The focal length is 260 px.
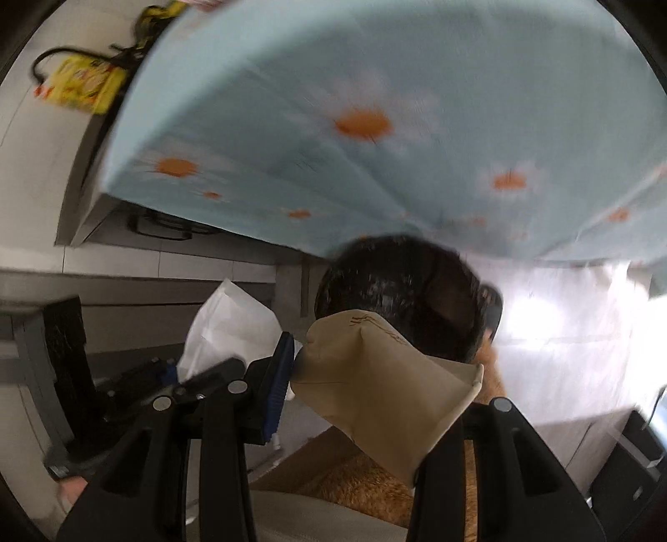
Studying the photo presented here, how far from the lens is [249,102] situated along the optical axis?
0.071 meters

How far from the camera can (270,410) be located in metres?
0.076

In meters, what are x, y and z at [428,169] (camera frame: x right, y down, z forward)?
(0.053, -0.058, 0.122)

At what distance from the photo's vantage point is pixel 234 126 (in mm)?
86

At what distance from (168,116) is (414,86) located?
9.3 cm

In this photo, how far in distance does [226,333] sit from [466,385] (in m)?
0.161

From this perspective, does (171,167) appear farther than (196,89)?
Yes

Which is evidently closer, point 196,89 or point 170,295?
point 196,89

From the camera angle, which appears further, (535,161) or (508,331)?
(508,331)

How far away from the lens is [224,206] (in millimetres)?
193

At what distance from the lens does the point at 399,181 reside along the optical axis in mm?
146

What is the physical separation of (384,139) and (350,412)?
118mm

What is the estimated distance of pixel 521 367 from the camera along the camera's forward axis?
26.43 inches

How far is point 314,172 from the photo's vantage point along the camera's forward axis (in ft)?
0.452

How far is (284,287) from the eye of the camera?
1082mm

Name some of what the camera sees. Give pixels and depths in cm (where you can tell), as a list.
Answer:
- white cup (225, 325): 17.7 cm
- yellow bag (84, 84)
- crumpled brown paper cup (397, 400): 8.0 cm

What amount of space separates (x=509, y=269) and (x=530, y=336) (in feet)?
0.805

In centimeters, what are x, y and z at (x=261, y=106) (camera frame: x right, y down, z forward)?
(-2.5, -6.1, 7.5)
